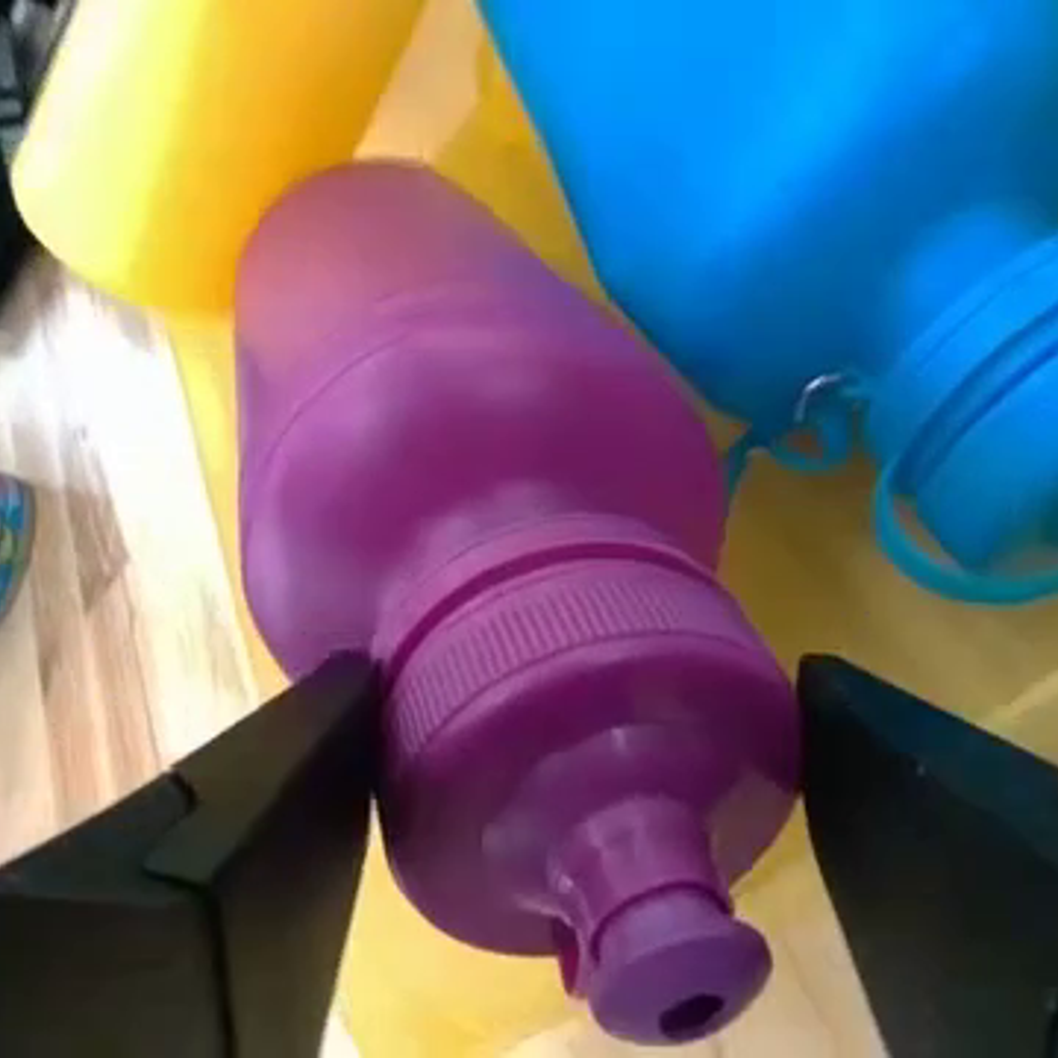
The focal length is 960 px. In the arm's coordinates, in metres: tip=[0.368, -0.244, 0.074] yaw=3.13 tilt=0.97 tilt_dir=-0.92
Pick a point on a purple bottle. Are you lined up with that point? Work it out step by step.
Purple bottle: at (509, 636)
Where the gripper would land if lowered vertically: (586, 696)
Gap right in the image ≈ 0.006 m, after correcting for the viewing angle (in raw pixels, the point is left of the landing spot)
Gap up in the image ≈ 0.002 m
Image right, in the arm's axes = (cos(yaw), sin(yaw)) = (cos(3.13), sin(3.13)) = (-1.000, 0.012)
Image up, in the arm's axes = (-sin(yaw), cos(yaw)) = (-0.012, -1.000)
Move = gap right * image right + gap up * image up = 0.006 * (-1.000, 0.012) + 0.002 * (-0.012, -1.000) = (-0.006, -0.002) m
New position = tip + move = (0.368, -0.244) + (-0.006, -0.002) = (0.362, -0.246) m
Length of the move = sqrt((-0.006)^2 + (-0.002)^2) = 0.006 m
Lined up (within 0.02 m)? 0.006 < 0.02, so yes
